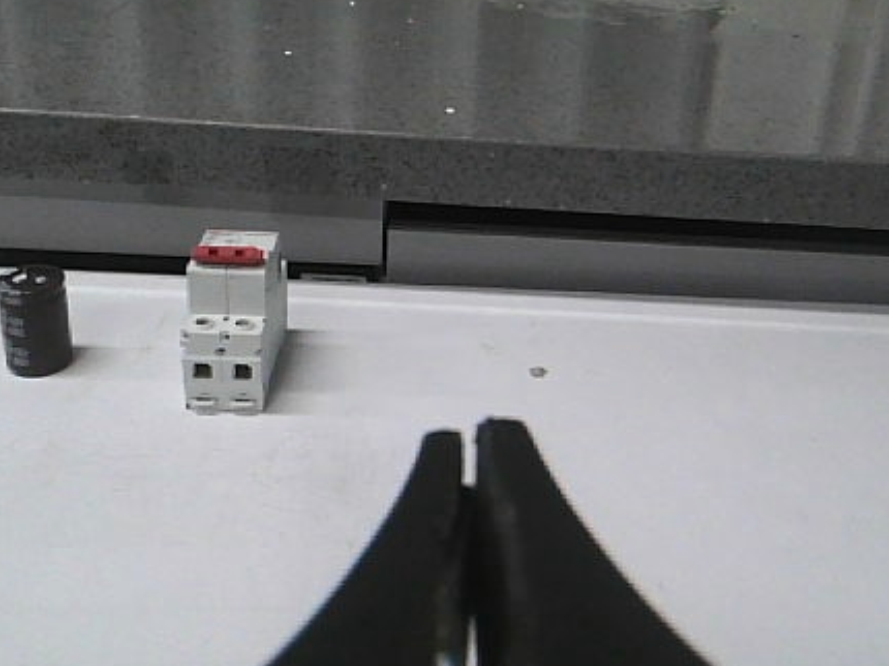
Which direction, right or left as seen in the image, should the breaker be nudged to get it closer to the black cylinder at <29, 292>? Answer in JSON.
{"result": "left"}
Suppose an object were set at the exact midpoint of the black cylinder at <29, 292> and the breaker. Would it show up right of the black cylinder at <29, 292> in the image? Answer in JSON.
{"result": "yes"}
